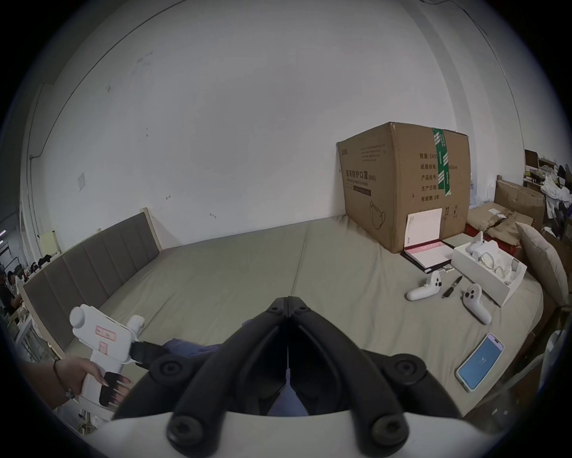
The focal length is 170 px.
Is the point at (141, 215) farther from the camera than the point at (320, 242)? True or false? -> true
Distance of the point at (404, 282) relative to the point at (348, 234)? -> 42.4 centimetres
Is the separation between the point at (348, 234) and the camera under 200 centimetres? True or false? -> true
